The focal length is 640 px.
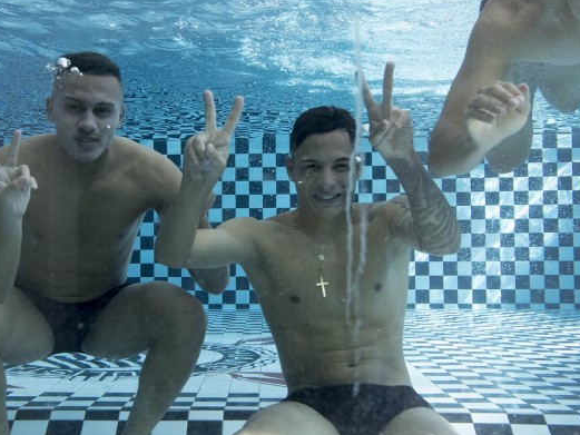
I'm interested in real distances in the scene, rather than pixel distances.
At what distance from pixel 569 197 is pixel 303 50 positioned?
110 inches

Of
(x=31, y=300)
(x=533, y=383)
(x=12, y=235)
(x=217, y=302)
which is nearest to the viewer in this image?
(x=12, y=235)

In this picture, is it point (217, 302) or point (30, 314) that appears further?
point (217, 302)

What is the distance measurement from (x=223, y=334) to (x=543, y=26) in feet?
15.7

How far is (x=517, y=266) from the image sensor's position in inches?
275

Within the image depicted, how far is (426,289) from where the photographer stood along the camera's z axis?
8.05 metres

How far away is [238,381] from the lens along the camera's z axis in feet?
16.7

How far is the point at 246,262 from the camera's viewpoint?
123 inches

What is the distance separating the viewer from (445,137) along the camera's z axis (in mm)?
3034

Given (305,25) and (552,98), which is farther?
(305,25)

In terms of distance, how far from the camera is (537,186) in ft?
22.2

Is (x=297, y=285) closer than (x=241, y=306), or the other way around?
(x=297, y=285)

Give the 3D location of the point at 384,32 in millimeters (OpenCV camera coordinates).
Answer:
(884, -1753, 6167)

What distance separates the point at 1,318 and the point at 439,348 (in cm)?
513

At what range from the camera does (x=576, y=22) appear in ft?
7.80

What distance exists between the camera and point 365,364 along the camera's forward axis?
2959 millimetres

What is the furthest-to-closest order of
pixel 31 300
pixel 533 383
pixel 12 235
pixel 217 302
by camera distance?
pixel 217 302 > pixel 533 383 > pixel 31 300 > pixel 12 235

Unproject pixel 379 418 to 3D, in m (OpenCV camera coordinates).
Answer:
(0.37, 0.84, 2.77)

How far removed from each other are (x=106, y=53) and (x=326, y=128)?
3851 millimetres

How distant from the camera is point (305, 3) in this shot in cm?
567

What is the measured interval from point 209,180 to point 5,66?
4.31 metres

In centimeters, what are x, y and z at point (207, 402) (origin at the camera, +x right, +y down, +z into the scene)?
(-56, 124, 433)

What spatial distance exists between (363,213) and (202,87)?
4840 mm
